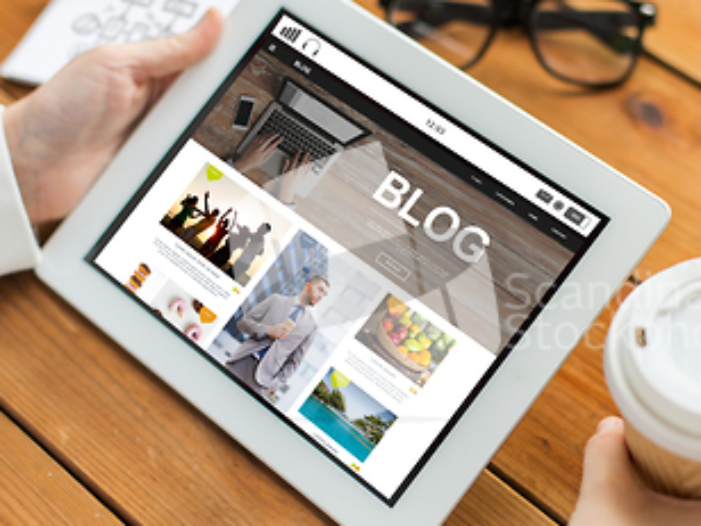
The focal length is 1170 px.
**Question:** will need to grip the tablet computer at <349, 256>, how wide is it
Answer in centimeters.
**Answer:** 19.3 centimeters

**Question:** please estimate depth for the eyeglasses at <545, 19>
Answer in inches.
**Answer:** 23.4 inches

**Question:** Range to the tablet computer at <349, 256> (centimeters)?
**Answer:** 46.7 centimeters

